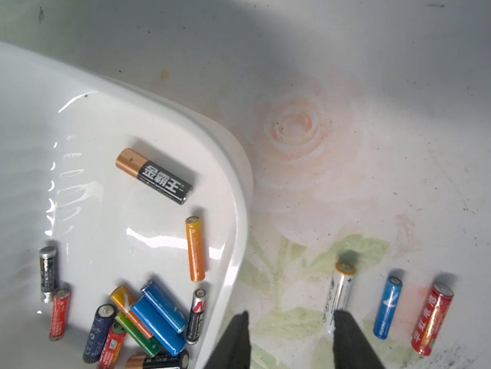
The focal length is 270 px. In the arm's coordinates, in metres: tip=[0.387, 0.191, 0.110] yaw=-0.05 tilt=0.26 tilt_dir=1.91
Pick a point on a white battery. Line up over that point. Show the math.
White battery: at (340, 290)
Going straight down, the gripper lands at: (298, 209)
Gap right in the image ~ 0.030 m
Gap up in the image ~ -0.049 m
Image right, in the arm's axes = (cos(yaw), sin(yaw)) = (cos(-0.05), sin(-0.05)) = (0.999, -0.050)
Image up, in the arm's axes = (-sin(yaw), cos(yaw)) = (0.050, 0.999)
Move = gap right * image right + gap up * image up = 0.030 * (0.999, -0.050) + (-0.049) * (0.050, 0.999) = (0.028, -0.050) m
New position = tip + move = (0.387, 0.191) + (0.028, -0.050) = (0.415, 0.141) m
Length of the move = sqrt(0.028**2 + (-0.050)**2) = 0.057 m
Lined up to begin with (within 0.02 m)? 0.057 >= 0.02, so no
